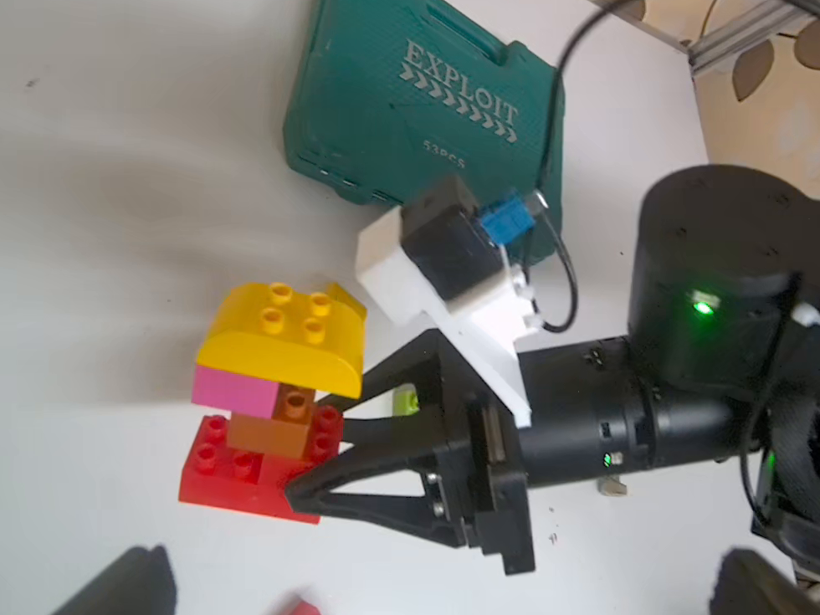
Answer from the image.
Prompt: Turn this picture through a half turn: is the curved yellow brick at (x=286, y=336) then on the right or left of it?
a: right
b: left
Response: a

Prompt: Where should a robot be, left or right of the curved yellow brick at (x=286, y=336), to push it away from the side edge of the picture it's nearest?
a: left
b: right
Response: a

